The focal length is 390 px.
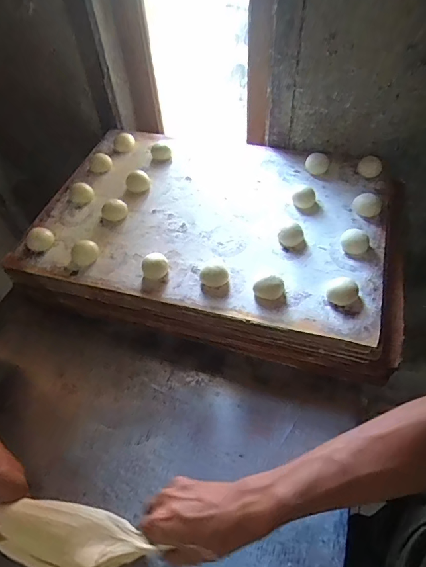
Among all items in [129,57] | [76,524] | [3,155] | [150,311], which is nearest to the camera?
[76,524]

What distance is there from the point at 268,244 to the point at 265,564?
434 mm

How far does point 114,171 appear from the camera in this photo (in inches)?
33.44

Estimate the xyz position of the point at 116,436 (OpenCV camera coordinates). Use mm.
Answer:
(-134, 215, 545)

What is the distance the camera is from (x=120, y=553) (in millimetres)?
442

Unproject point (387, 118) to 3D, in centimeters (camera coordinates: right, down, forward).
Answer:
(32.2, -30.5, 72.0)

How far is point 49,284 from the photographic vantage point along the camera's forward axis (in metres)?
0.651

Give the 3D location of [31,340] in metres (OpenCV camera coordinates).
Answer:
(-0.306, 0.096, 0.661)

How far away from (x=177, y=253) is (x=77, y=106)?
0.565 m

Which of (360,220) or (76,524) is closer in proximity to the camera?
(76,524)

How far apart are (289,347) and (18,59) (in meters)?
0.917

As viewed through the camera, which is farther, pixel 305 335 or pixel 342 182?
pixel 342 182

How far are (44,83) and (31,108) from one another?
3.90 inches

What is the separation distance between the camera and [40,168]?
1.152m

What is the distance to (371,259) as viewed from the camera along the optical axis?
613mm

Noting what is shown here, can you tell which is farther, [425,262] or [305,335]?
[425,262]

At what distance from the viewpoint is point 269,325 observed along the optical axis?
551 millimetres

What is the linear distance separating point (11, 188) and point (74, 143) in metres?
0.322

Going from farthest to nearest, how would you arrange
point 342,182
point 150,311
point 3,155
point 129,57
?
point 3,155, point 129,57, point 342,182, point 150,311

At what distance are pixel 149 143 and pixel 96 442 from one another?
2.060 ft

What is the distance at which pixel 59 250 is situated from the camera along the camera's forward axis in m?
0.673

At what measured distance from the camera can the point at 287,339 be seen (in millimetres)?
558

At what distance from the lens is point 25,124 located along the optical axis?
106.3 cm
